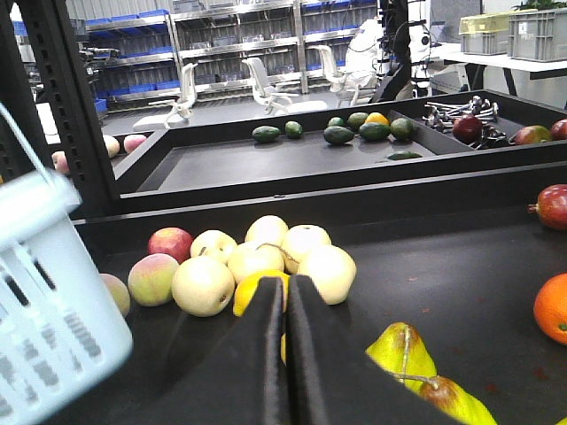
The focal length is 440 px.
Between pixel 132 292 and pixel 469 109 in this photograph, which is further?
pixel 469 109

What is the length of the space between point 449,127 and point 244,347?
139.3cm

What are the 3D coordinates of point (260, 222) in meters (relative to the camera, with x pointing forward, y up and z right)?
(0.728, -0.040, -0.036)

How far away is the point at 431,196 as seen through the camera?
81.8 cm

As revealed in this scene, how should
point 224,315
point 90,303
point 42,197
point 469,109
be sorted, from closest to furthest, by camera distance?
point 42,197, point 90,303, point 224,315, point 469,109

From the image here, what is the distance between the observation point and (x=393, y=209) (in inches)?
32.55

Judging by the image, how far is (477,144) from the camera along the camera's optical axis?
3.841ft

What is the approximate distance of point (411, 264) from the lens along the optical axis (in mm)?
678

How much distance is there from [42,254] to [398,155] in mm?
864

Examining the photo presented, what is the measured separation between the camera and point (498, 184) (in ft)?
2.659

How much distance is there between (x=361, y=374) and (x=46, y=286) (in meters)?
0.331

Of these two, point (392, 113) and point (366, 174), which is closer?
point (366, 174)

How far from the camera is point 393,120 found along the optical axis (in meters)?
1.357

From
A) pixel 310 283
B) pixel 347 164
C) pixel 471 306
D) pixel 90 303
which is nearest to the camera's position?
pixel 310 283

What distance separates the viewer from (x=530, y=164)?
91.2 centimetres

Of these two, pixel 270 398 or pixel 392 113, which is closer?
pixel 270 398

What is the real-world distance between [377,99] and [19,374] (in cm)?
239.5

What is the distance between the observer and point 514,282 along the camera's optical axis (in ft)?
1.983

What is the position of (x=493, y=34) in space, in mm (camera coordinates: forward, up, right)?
(2558, 948, 1225)

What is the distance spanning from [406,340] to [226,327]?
0.272 meters

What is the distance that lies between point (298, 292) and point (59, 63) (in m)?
0.803

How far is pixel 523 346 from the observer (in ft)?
1.605

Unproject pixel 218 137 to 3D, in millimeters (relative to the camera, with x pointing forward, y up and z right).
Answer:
(1607, 224, -233)
